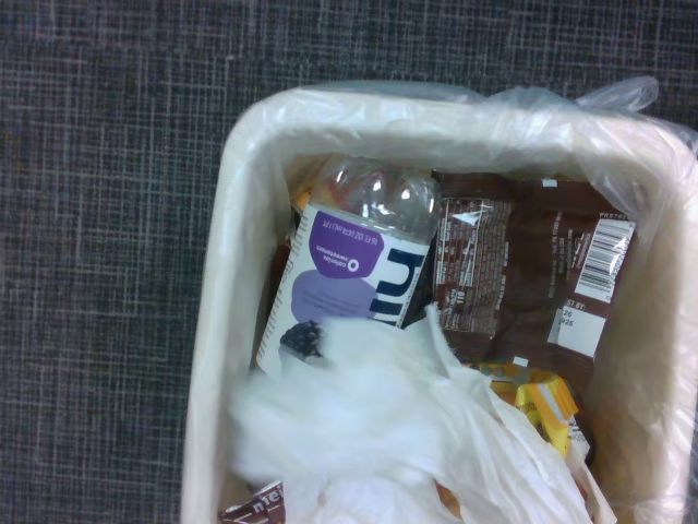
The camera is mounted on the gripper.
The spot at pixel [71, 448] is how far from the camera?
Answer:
about 71 cm
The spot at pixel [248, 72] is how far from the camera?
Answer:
about 67 cm
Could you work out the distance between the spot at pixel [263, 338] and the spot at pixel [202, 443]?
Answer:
about 6 cm
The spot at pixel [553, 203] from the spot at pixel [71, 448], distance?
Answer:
about 60 cm
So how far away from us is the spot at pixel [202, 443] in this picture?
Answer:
about 31 cm
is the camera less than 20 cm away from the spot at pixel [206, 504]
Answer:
nope
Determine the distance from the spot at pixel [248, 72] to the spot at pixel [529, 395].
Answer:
about 48 cm
